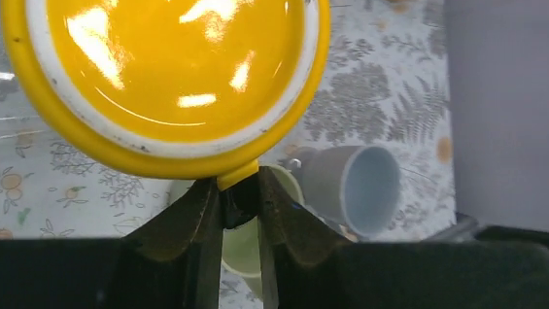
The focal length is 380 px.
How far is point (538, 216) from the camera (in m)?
0.54
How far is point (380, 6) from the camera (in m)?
0.49
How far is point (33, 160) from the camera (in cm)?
28.4
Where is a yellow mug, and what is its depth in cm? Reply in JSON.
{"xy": [166, 12], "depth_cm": 8.8}
